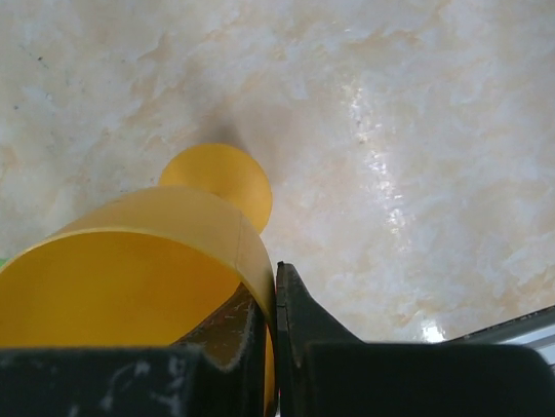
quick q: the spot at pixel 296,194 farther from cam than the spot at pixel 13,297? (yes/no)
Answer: Yes
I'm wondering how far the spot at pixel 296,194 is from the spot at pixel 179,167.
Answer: 9.5 cm
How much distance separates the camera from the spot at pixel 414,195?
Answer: 30.8 cm
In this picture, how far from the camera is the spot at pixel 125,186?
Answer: 30.7 cm
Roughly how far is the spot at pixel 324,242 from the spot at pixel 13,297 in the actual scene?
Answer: 23.2 cm
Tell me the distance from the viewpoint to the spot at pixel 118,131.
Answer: 29.6 cm
